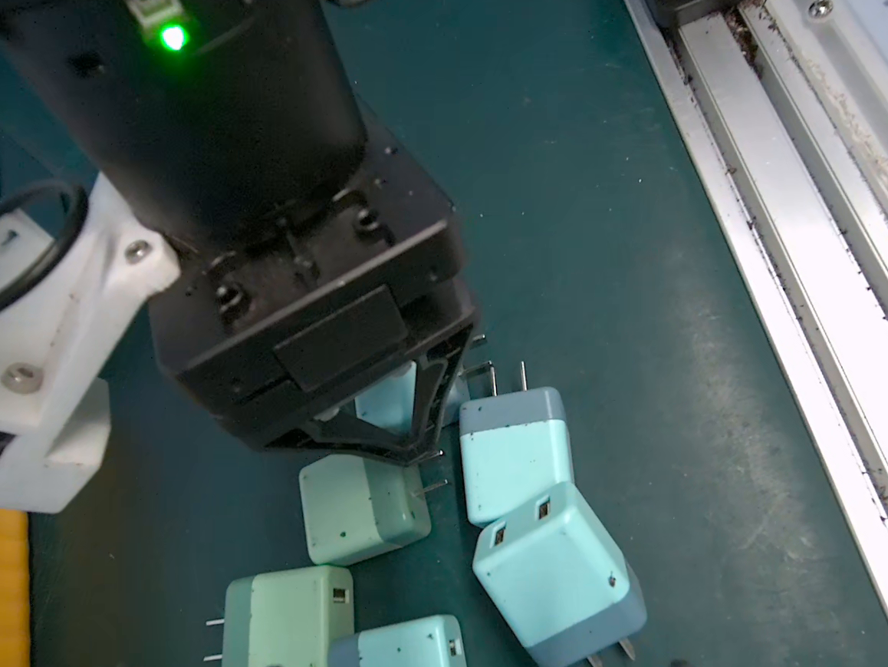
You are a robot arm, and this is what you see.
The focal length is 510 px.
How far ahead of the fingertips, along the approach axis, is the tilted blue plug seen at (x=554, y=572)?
2.1 in.
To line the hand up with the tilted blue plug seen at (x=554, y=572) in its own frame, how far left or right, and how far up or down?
0.9 in to the right, 1.5 in down.
